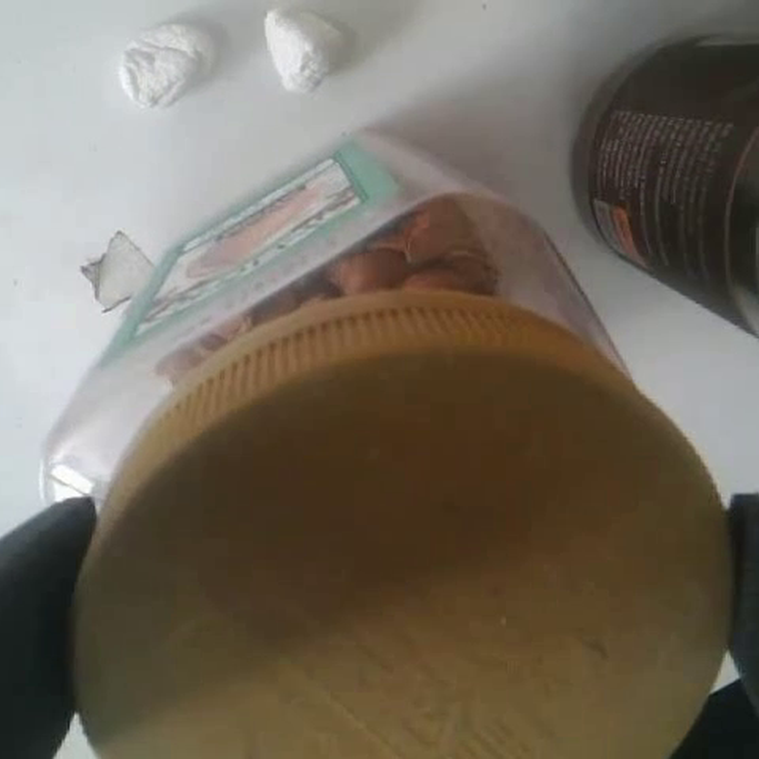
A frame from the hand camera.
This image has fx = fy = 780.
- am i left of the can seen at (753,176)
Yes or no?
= Yes
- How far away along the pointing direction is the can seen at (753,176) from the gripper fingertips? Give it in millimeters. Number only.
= 58
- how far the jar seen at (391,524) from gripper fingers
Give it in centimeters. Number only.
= 3.4
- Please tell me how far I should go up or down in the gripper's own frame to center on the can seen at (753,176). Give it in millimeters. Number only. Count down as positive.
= -48
